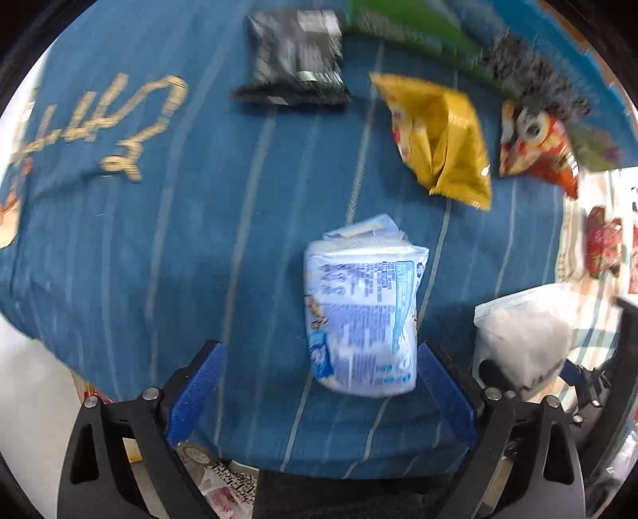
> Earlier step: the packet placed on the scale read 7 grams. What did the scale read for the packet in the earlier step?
7 grams
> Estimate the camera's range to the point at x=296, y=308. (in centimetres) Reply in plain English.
Looks like 13.3 centimetres.
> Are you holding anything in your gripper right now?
No, the jaws are open and nothing is gripped between them.
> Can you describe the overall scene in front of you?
A blue striped cloth with yellow lettering is spread out, with several packets lying on it, including a black one, a yellow one, a red one and a white and blue one. A white plastic bag sits to the right, near a checked fabric with more red packets. The open black gripper with blue pads reaches in from the bottom.
